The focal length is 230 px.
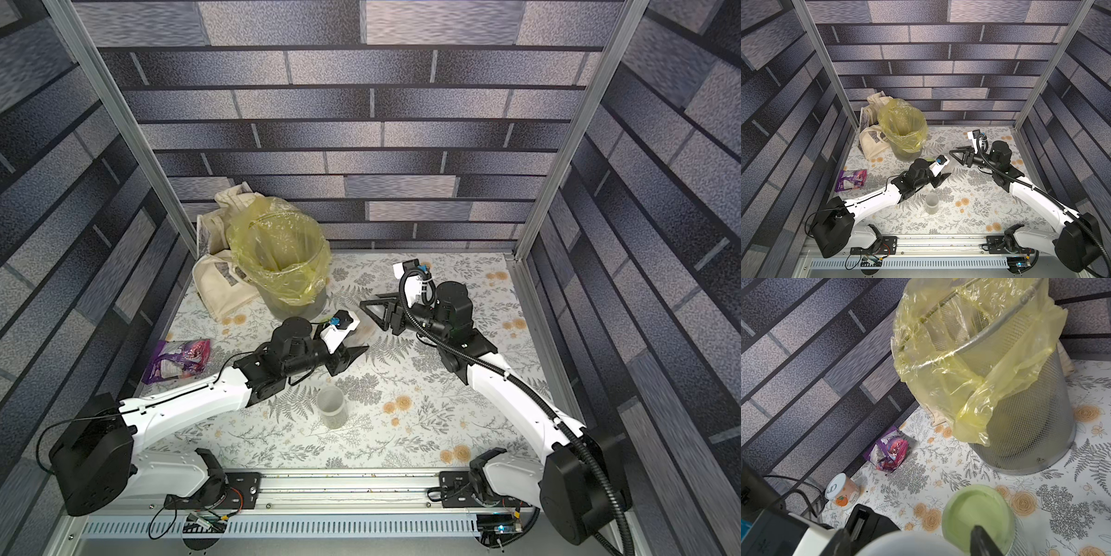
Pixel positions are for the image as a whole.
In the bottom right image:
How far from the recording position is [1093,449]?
39.6cm

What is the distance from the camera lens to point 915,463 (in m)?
0.604

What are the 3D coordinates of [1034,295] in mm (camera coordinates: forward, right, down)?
(258, 118, -124)

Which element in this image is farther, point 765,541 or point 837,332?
point 837,332

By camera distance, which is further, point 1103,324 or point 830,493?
point 830,493

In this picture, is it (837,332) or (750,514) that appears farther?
(837,332)

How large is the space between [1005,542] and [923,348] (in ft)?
0.987

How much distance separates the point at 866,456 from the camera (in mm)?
712

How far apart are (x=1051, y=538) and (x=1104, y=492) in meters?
0.097

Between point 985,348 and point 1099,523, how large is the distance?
0.269 m

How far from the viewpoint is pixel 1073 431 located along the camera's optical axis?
417 mm

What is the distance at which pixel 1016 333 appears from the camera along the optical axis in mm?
261

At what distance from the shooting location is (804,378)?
0.621m

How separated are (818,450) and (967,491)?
56.0 centimetres

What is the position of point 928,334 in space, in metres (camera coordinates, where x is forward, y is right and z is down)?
(0.432, 0.003, -0.145)

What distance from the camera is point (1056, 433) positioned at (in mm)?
387

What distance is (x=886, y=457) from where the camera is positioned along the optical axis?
2.120 feet
